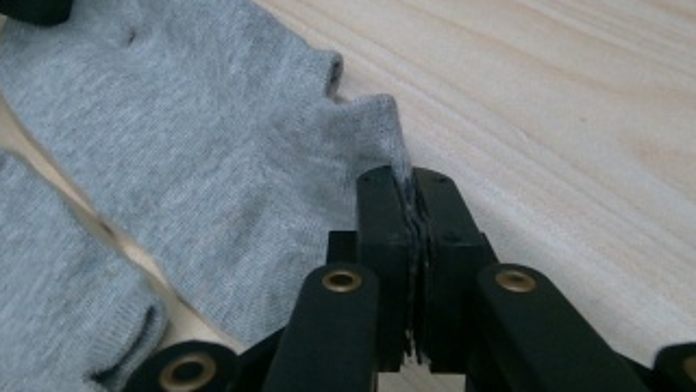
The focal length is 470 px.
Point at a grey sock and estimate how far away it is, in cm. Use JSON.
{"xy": [170, 94], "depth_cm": 15.4}
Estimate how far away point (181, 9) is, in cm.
16.1
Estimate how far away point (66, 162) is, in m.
0.144
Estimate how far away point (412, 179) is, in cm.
9.7
